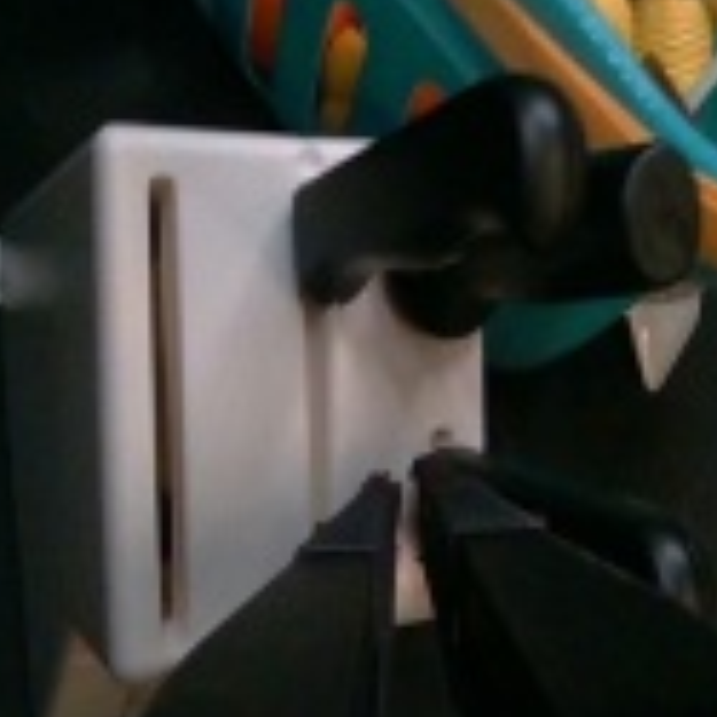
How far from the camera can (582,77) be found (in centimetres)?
20.2

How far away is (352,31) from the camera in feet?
0.856

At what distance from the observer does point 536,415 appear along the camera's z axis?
319mm

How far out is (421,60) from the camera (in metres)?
0.239

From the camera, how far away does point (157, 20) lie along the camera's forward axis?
32.5 centimetres

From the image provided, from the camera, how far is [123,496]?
14.4 cm

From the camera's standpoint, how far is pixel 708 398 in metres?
0.355

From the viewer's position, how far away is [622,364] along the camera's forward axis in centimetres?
34.6

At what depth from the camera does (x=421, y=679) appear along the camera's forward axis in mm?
264
